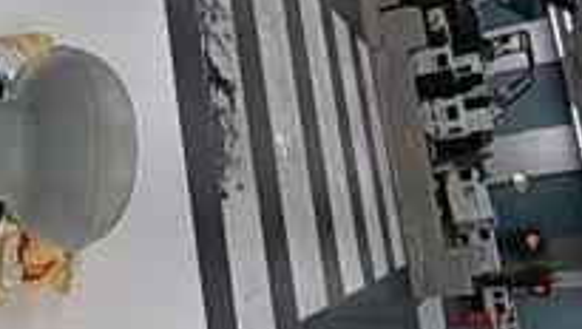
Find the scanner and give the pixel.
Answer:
(75, 148)

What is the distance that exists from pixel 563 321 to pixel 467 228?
6.179 m

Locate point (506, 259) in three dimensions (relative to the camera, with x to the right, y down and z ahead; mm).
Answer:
(4548, 2034, 14152)

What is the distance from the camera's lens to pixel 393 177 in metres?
6.562

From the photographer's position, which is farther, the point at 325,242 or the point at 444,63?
the point at 444,63

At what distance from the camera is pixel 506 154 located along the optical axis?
1476.7cm

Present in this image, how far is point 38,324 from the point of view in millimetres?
426

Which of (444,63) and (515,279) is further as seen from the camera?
(515,279)

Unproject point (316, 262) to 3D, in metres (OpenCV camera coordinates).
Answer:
(0.131, 0.560, 3.621)

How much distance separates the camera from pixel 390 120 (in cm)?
689.2

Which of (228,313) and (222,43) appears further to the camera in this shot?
(222,43)

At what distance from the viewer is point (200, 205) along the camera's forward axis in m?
2.351

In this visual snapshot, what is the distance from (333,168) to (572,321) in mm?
11960

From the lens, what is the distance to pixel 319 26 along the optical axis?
466.3 cm

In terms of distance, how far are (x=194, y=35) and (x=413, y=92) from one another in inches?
230.71

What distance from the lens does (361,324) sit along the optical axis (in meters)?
4.360

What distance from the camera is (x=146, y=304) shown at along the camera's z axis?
22.07 inches

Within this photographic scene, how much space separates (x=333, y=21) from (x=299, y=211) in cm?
228.7
